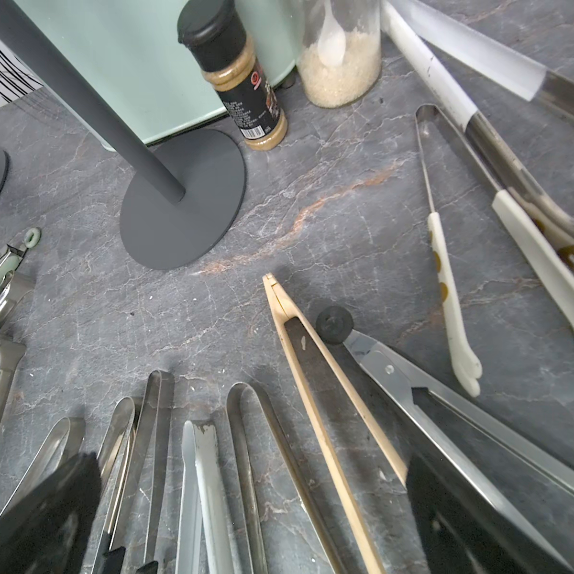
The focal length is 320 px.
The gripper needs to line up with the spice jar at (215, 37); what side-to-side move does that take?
Left: 24 mm.
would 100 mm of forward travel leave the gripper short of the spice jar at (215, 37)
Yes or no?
Yes.
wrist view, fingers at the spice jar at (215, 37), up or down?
Up.
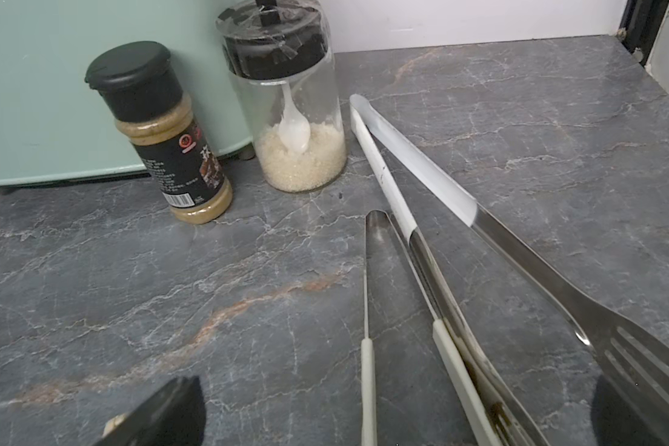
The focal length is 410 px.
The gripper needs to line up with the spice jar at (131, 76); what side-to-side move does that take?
Left: 135 mm.
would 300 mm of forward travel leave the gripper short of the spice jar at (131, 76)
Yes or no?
No.
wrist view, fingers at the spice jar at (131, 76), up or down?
Up.
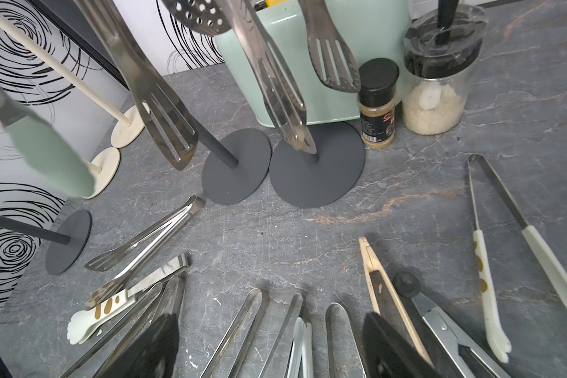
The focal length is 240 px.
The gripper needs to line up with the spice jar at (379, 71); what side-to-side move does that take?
Right: 107 mm.
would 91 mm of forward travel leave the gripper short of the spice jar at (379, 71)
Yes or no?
Yes.
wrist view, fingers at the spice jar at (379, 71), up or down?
Up.
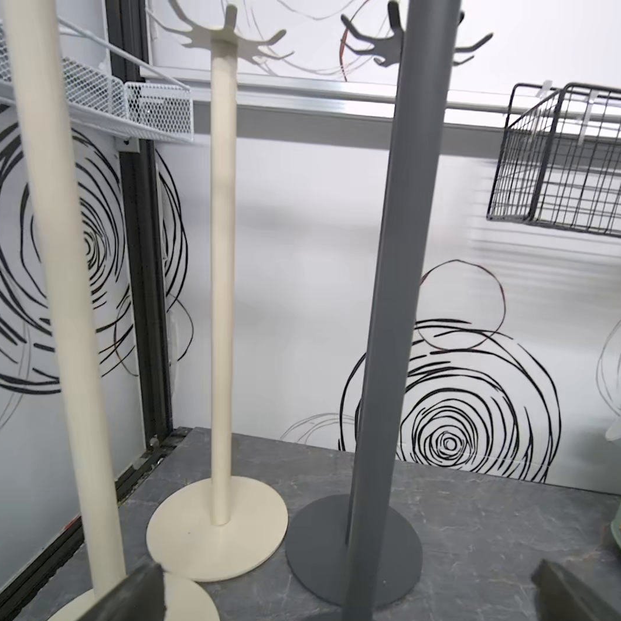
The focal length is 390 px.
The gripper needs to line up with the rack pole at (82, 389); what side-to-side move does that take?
Left: 143 mm.
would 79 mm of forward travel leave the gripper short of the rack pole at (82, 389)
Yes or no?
Yes.
